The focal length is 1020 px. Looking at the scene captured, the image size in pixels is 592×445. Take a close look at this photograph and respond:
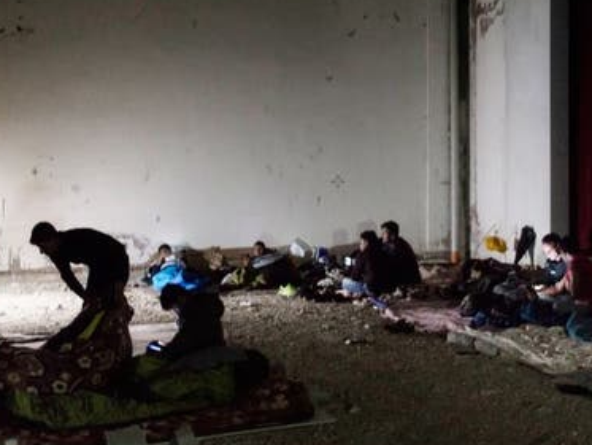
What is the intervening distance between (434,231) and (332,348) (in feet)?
17.9

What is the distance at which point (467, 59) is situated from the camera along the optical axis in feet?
42.9

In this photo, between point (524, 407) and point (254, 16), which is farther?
point (254, 16)

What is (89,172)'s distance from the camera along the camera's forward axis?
1217cm

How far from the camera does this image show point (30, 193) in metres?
12.0

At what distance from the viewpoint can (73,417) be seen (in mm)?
5778

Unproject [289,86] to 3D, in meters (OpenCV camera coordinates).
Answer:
(-0.08, -1.71, 12.73)

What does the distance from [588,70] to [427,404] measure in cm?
608

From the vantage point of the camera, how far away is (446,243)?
527 inches

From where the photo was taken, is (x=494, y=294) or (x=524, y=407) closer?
(x=524, y=407)

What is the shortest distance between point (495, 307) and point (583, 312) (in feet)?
2.61

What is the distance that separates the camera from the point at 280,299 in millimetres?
10778

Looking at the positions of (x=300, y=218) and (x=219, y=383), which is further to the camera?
(x=300, y=218)

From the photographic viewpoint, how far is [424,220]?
13.3 meters

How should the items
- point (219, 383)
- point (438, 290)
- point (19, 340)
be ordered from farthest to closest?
point (438, 290)
point (19, 340)
point (219, 383)

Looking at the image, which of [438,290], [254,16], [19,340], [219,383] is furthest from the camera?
[254,16]

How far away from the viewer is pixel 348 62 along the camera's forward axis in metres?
12.9

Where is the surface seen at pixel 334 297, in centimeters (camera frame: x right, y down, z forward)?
(40, 78, 1053)

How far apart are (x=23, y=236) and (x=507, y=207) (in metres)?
5.77

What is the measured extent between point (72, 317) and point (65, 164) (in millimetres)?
2806

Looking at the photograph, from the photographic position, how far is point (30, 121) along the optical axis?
11943mm

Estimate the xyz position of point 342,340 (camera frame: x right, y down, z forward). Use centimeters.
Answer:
(38, 98, 848)

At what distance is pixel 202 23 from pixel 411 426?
297 inches
